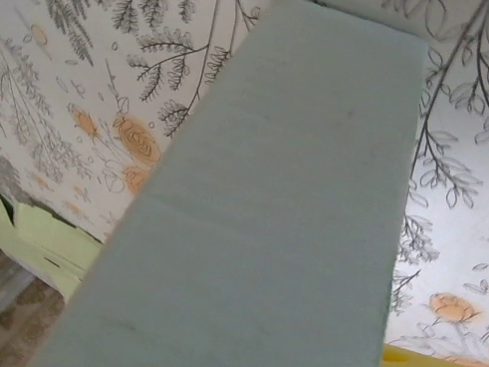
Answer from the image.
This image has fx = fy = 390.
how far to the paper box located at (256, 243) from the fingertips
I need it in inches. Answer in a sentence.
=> The paper box located at (256, 243) lies roughly 1.7 inches from the fingertips.
